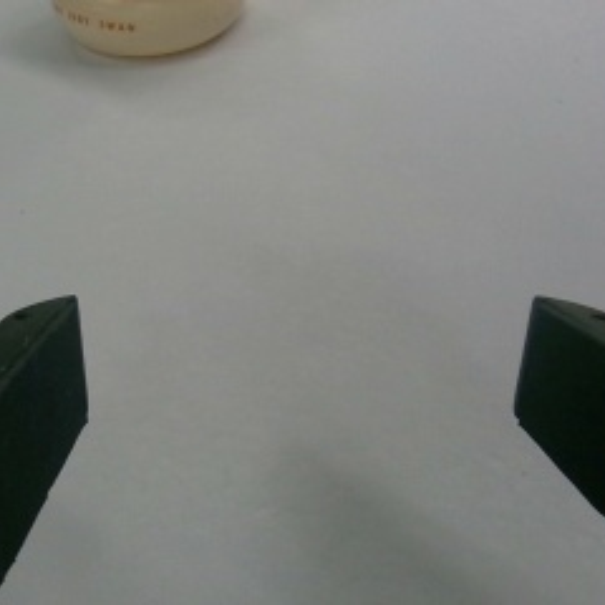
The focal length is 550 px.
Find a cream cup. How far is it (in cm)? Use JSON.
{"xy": [147, 28], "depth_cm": 25.7}
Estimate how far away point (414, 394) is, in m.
0.16
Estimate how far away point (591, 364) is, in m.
0.08
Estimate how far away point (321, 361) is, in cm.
16.6
